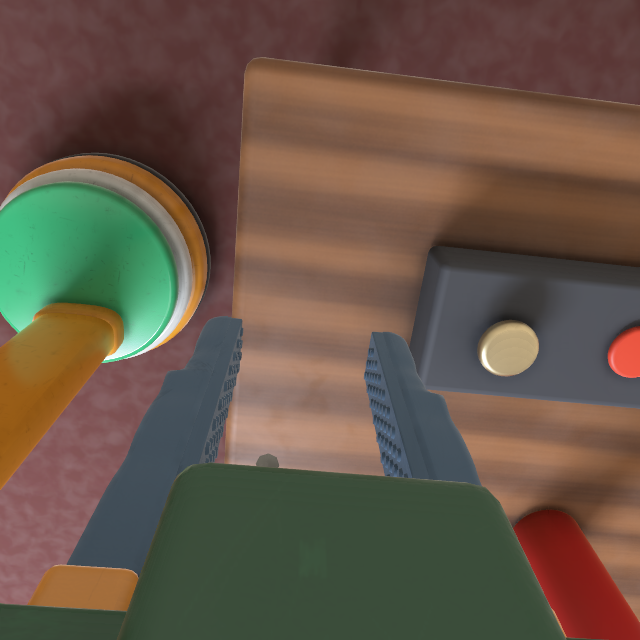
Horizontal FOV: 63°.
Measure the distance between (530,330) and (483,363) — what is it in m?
0.03

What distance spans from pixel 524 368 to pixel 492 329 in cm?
3.3

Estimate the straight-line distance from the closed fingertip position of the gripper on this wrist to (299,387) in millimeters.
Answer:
229

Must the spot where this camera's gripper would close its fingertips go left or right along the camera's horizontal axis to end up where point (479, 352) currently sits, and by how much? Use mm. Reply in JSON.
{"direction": "right", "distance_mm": 101}

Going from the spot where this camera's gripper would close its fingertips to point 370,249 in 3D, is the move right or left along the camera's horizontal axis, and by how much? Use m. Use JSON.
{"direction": "right", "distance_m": 0.039}

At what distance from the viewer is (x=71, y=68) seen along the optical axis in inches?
39.53

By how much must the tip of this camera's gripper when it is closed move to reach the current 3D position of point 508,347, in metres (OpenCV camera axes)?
(0.117, 0.007, 0.140)

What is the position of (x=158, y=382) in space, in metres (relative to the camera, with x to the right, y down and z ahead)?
(-0.396, 0.153, 1.275)

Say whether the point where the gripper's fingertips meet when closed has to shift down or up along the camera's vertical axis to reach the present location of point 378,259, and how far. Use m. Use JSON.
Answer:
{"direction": "up", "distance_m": 0.050}

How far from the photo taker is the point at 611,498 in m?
0.44

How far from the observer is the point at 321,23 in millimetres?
983

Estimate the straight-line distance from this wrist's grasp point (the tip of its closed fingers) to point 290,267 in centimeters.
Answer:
19.4

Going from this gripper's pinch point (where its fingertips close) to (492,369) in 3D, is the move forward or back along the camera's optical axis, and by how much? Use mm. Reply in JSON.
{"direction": "forward", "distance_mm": 146}

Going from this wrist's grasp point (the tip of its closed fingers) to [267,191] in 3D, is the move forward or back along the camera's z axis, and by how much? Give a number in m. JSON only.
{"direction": "forward", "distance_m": 0.168}

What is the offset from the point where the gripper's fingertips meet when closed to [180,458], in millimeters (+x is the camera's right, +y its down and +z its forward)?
(-21, 17, -71)

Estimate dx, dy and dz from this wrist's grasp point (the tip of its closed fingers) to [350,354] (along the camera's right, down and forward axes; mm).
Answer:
(27, 16, 215)

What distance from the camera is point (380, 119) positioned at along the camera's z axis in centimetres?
32.1

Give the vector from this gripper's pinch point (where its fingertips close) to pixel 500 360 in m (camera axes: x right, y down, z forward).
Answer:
(0.113, 0.015, 0.143)

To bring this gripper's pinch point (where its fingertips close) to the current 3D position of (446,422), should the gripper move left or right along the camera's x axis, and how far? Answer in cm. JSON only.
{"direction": "right", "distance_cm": 3.4}

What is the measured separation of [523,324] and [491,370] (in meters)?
0.03
